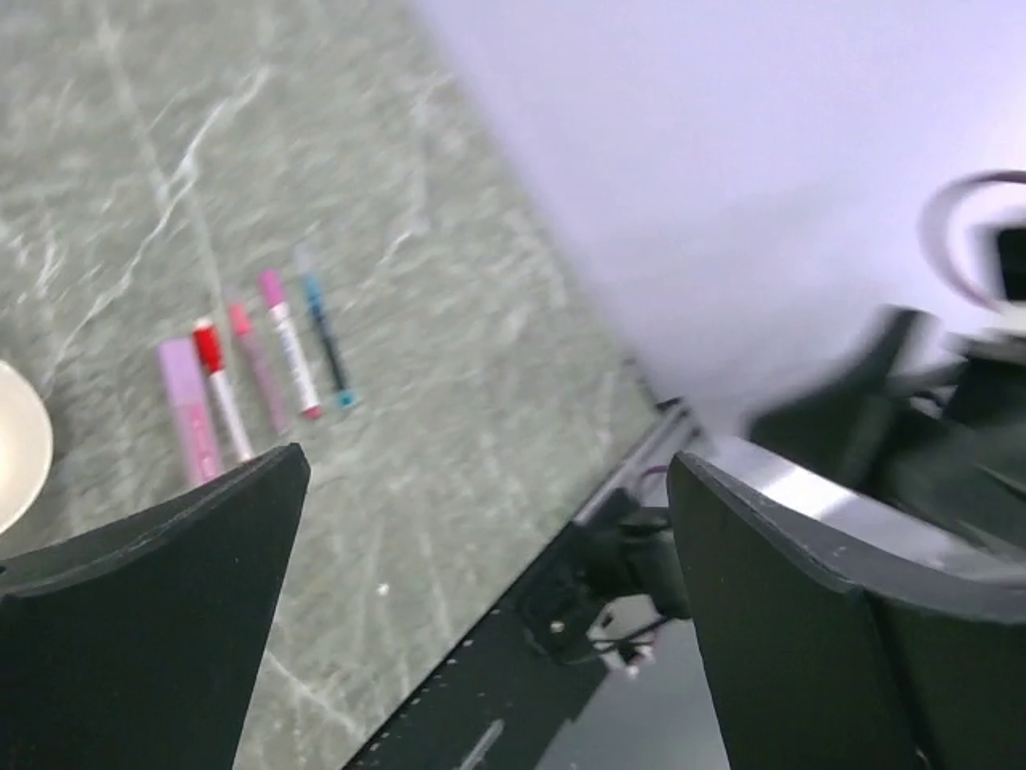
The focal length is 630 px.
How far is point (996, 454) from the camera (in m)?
0.219
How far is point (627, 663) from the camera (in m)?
0.599
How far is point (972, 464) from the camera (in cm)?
21.8
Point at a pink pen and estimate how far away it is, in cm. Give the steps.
Position in the image: (236, 312)
Opposite edges: (231, 300), (284, 432)
Apparent span = sqrt((284 - 231)^2 + (432 - 300)^2) = 142 px
Physical span: about 10.9 cm
Depth = focal length * physical span / apparent span = 630 * 10.9 / 142 = 48.4 cm
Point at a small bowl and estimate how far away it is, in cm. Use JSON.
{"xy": [26, 432], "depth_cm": 32.5}
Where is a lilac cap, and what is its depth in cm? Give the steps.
Position in the image: (180, 364)
Opposite edges: (174, 339), (189, 403)
Apparent span = sqrt((189 - 174)^2 + (403 - 339)^2) = 66 px
Physical span: about 4.7 cm
Depth = focal length * physical span / apparent span = 630 * 4.7 / 66 = 44.9 cm
